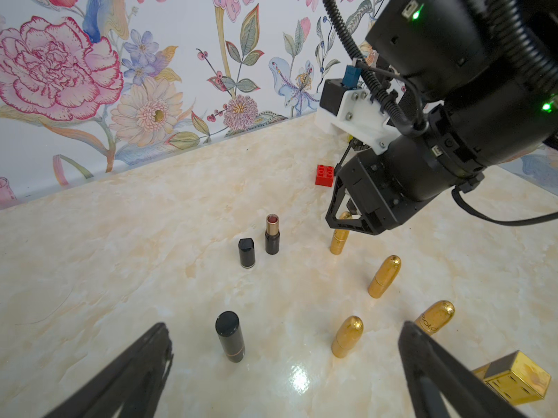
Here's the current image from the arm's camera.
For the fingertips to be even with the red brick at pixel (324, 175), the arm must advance 35 cm.
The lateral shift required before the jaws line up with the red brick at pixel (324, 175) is 7 cm right.
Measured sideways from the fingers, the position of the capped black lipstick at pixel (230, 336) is 5 cm left.
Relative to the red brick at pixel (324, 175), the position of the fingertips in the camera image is lower.
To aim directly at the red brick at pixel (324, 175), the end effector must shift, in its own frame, down.
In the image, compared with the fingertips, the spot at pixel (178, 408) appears lower.
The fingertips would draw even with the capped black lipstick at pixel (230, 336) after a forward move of 6 cm.
